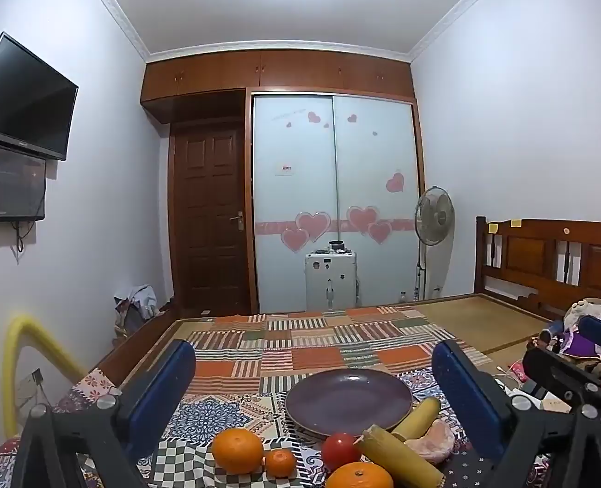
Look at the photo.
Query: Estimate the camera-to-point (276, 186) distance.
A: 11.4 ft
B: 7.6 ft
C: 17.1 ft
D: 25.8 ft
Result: B
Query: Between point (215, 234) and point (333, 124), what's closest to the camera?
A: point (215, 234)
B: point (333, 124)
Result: B
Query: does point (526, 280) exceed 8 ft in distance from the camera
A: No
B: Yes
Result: A
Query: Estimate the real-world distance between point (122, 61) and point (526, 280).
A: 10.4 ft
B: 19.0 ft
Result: A
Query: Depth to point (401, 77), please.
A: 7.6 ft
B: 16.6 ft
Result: A
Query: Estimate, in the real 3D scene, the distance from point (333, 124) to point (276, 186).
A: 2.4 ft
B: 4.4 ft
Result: A
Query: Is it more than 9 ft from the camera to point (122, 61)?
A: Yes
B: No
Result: B
